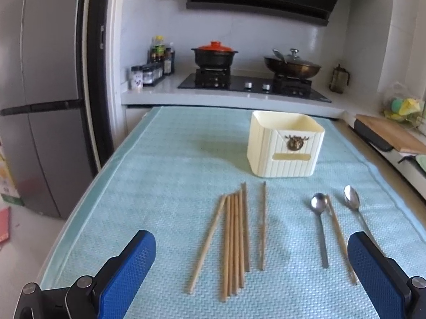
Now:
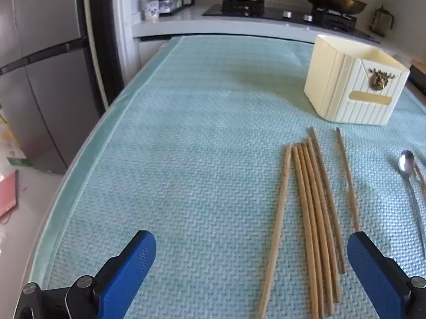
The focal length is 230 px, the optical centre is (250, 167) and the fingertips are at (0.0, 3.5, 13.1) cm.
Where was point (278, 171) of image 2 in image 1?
[214, 211]
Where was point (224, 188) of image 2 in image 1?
[178, 221]
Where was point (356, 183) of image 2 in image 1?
[270, 218]
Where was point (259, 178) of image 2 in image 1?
[201, 215]
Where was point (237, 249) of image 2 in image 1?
[181, 254]
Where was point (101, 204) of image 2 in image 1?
[101, 227]
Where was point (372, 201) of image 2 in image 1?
[279, 229]
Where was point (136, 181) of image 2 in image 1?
[124, 215]
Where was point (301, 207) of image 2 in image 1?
[225, 232]
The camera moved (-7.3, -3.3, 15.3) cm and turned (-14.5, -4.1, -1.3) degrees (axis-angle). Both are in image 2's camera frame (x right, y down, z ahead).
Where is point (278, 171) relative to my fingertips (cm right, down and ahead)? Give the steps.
In image 1: (214, 211)
Lens distortion: small
With the camera's turn undone = (214, 211) rotated by (14.5, 4.1, 1.3) degrees = (231, 151)
Parallax in x = 231 - 278 = -47 px
Pixels from centre = 231 - 250 = -19 px
Depth = (focal length × move right - pixels from centre × move ahead) / parallax = (230 × (-7.3) - (-19) × 15.3) / (-47) = (-1679 - (-290.7)) / (-47) = -1388.3 / (-47) = 29.5 cm
Right of the camera = (x - centre x) × depth / focal length = (278 - 250) × 29.5 / 230 = 3.6 cm
Down from the camera = (y - centre y) × depth / focal length = (171 - 167) × 29.5 / 230 = 0.5 cm
From the fingertips = (right, down, depth) - fingertips = (3.6, 0.5, 29.5) - (0.0, 3.5, 13.1) = (3.6, -3.0, 16.4) cm
Would the fingertips close on that exact spot? no
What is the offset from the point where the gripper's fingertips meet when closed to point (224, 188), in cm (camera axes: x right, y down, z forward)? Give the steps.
In image 1: (178, 221)
Lens distortion: too large to triangulate
Depth by eye ≈ 26.2 cm
Right of the camera = (x - centre x) × depth / focal length = (224 - 250) × 26.2 / 230 = -3.0 cm
Down from the camera = (y - centre y) × depth / focal length = (188 - 167) × 26.2 / 230 = 2.4 cm
From the fingertips = (right, down, depth) - fingertips = (-3.0, 2.4, 26.2) - (0.0, 3.5, 13.1) = (-3.0, -1.1, 13.1) cm
Would the fingertips close on that exact spot? no
